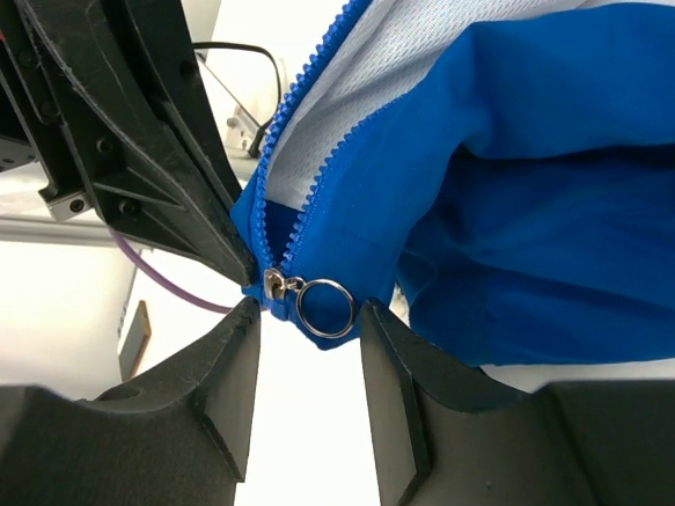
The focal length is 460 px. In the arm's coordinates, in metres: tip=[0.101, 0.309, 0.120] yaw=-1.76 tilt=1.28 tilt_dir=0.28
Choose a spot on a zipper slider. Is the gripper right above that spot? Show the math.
Zipper slider: at (274, 284)
Going straight down, the gripper lands at: (329, 308)
Offset right in the picture ≈ -0.013 m
Offset up in the picture ≈ 0.009 m
Picture right, in the arm's axes = (cos(yaw), sin(yaw)) = (cos(-1.76), sin(-1.76)) = (-0.188, -0.982)
Picture up, in the arm's axes = (-sin(yaw), cos(yaw)) = (0.982, -0.188)
Move = offset right * picture right + offset up * picture up = -0.013 * (-0.188, -0.982) + 0.009 * (0.982, -0.188) = (0.011, 0.011) m
New position = tip + move = (0.101, 0.309) + (0.011, 0.011) = (0.112, 0.320) m
Length of the move = sqrt(0.011^2 + 0.011^2) = 0.016 m
Lined up (within 0.02 m)? 0.016 < 0.02, so yes
